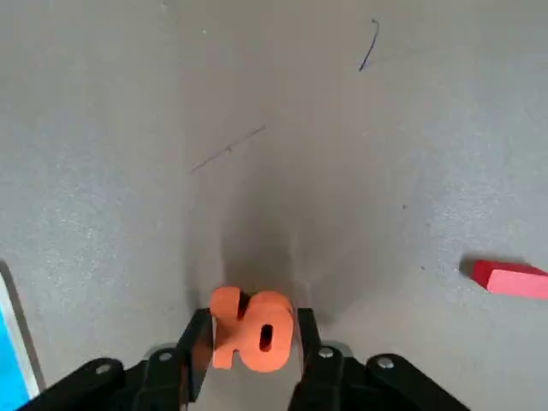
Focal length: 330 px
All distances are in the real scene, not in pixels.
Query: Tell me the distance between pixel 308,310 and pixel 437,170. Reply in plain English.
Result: ~0.086 meters
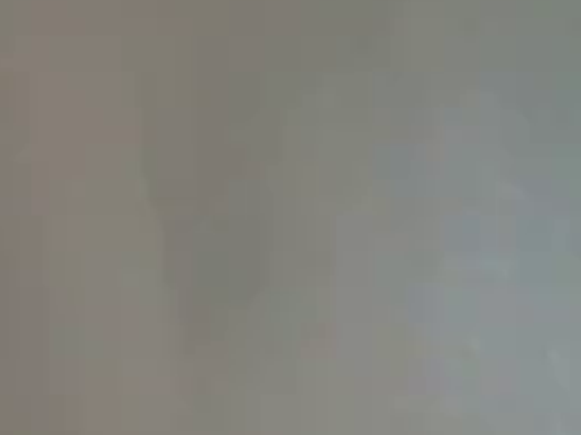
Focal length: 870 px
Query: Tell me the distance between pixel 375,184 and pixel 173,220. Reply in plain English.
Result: ~0.060 meters
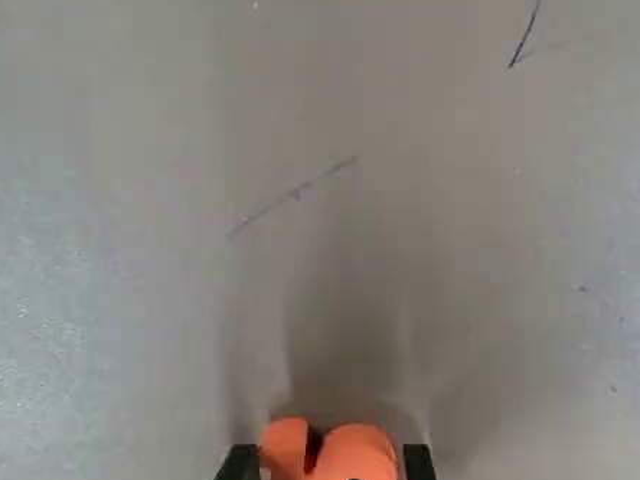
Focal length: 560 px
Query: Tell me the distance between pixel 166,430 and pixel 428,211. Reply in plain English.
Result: ~0.100 meters
